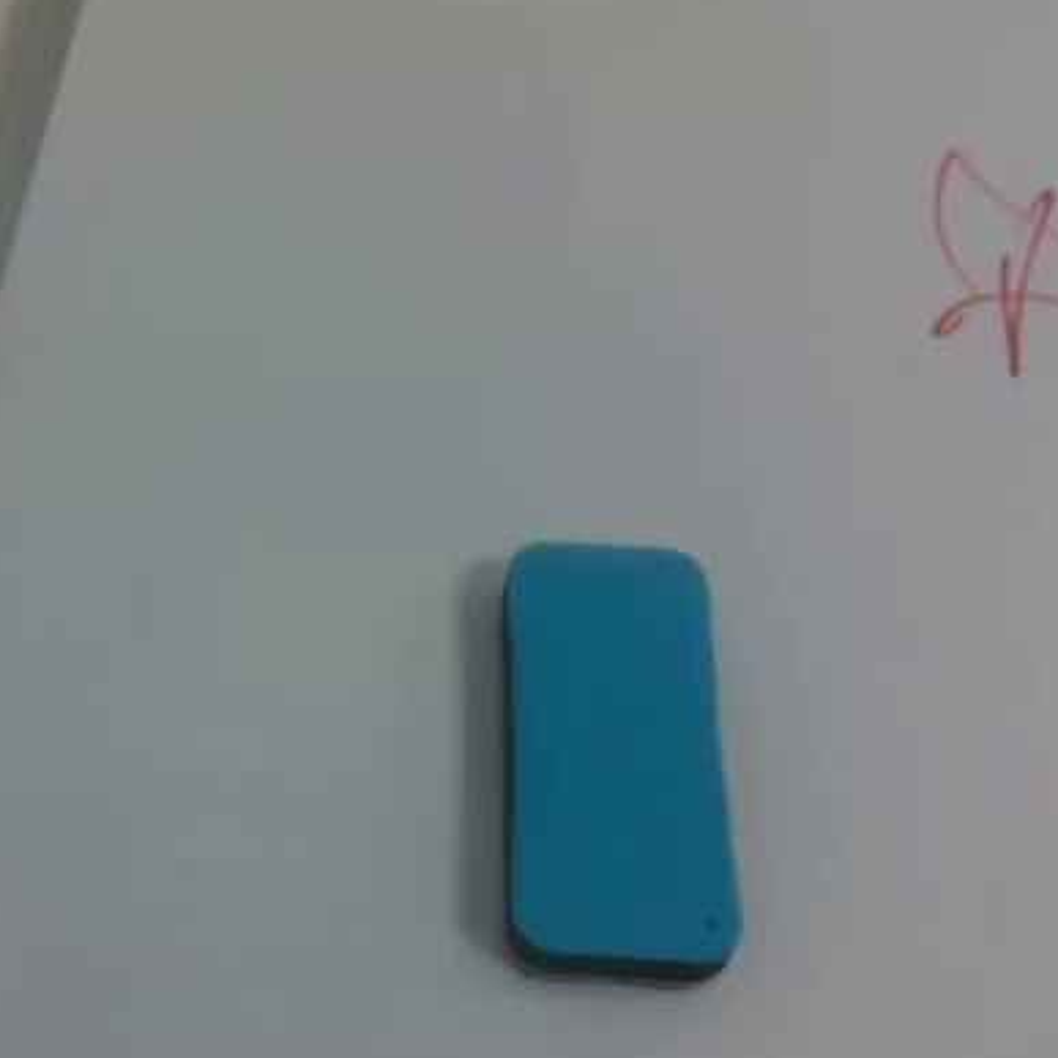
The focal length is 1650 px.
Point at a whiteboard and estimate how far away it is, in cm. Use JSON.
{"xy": [231, 531], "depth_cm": 41.3}
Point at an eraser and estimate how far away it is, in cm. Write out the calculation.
Pixel: (613, 755)
Edge pixels: (508, 763), (724, 761)
Span in pixels = √((724 - 508)² + (763 - 761)²) = 216 px
True span ≈ 4.8 cm
Depth = focal length × true span / span in pixels = 1650 × 4.8 / 216 = 36.7 cm
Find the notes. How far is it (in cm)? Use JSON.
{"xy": [1026, 272], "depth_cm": 47.8}
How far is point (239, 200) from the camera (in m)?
0.473
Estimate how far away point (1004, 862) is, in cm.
37.4
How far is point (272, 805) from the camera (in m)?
0.370
